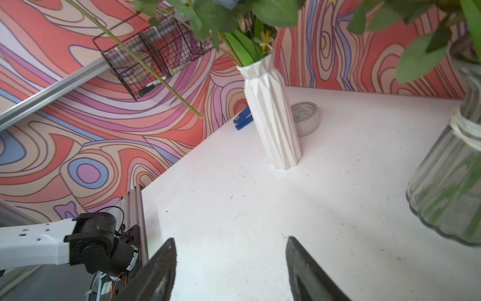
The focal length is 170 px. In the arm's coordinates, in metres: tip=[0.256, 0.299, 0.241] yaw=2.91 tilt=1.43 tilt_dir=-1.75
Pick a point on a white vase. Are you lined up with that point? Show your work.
White vase: at (264, 86)
Where the gripper would land, going straight down: below the picture
Gap right in the picture ~ 0.056 m
Gap up in the picture ~ 0.269 m
Picture right, in the arm's axes = (cos(yaw), sin(yaw)) = (cos(2.91), sin(2.91)) = (-0.973, 0.230)
Picture up, in the arm's axes = (-sin(yaw), cos(yaw)) = (-0.230, -0.973)
Move = gap right * picture right + gap up * picture up = 0.056 * (-0.973, 0.230) + 0.269 * (-0.230, -0.973) = (-0.116, -0.249) m
Target = tip + move = (0.256, 0.299) + (-0.116, -0.249) = (0.140, 0.050) m
Distance to move = sqrt((-0.116)**2 + (-0.249)**2) = 0.275 m
Lined up (within 0.02 m)? 0.275 >= 0.02, so no
